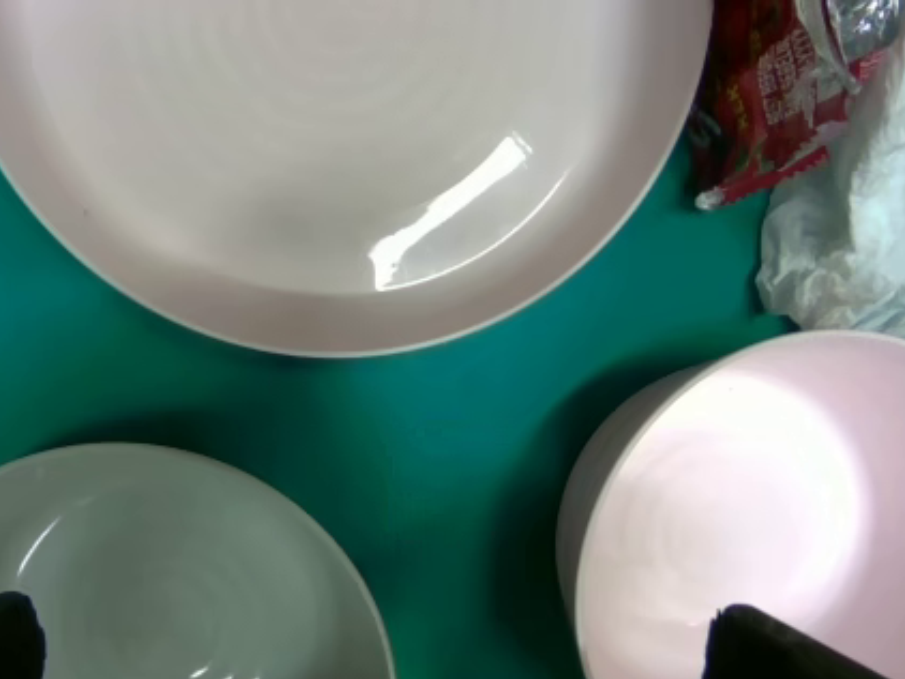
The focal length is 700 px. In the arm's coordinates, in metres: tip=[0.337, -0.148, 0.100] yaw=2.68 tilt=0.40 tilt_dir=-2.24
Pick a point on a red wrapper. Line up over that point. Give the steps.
Red wrapper: pixel (777, 86)
Spot straight below the gripper: (341, 484)
Gap right in the picture ~ 0.095 m
Gap up in the picture ~ 0.099 m
Picture right, in the arm's axes = (cos(yaw), sin(yaw)) = (cos(2.68), sin(2.68)) = (-0.895, 0.445)
Picture up, in the arm's axes = (-sin(yaw), cos(yaw)) = (-0.445, -0.895)
Move = gap right * picture right + gap up * picture up = 0.095 * (-0.895, 0.445) + 0.099 * (-0.445, -0.895) = (-0.129, -0.046) m
Target = tip + move = (0.337, -0.148) + (-0.129, -0.046) = (0.208, -0.194) m
Length of the move = sqrt((-0.129)**2 + (-0.046)**2) = 0.137 m
Lined up to begin with (within 0.02 m)? 0.137 >= 0.02, so no
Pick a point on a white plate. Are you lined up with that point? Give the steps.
White plate: pixel (335, 172)
Spot straight below the gripper: (341, 484)
Gap right in the picture ~ -0.003 m
Gap up in the picture ~ 0.085 m
Picture right, in the arm's axes = (cos(yaw), sin(yaw)) = (cos(2.68), sin(2.68)) = (-0.895, 0.445)
Picture up, in the arm's axes = (-sin(yaw), cos(yaw)) = (-0.445, -0.895)
Move = gap right * picture right + gap up * picture up = -0.003 * (-0.895, 0.445) + 0.085 * (-0.445, -0.895) = (-0.035, -0.077) m
Target = tip + move = (0.337, -0.148) + (-0.035, -0.077) = (0.302, -0.225) m
Length of the move = sqrt((-0.035)**2 + (-0.077)**2) = 0.085 m
Lined up (within 0.02 m)? 0.085 >= 0.02, so no
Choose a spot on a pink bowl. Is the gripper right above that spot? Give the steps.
Pink bowl: pixel (811, 483)
Spot straight below the gripper: (341, 484)
Gap right in the picture ~ 0.139 m
Gap up in the picture ~ 0.000 m
Picture right, in the arm's axes = (cos(yaw), sin(yaw)) = (cos(2.68), sin(2.68)) = (-0.895, 0.445)
Picture up, in the arm's axes = (-sin(yaw), cos(yaw)) = (-0.445, -0.895)
Move = gap right * picture right + gap up * picture up = 0.139 * (-0.895, 0.445) + 0.000 * (-0.445, -0.895) = (-0.124, 0.062) m
Target = tip + move = (0.337, -0.148) + (-0.124, 0.062) = (0.213, -0.086) m
Length of the move = sqrt((-0.124)**2 + 0.062**2) = 0.139 m
Lined up (within 0.02 m)? 0.139 >= 0.02, so no
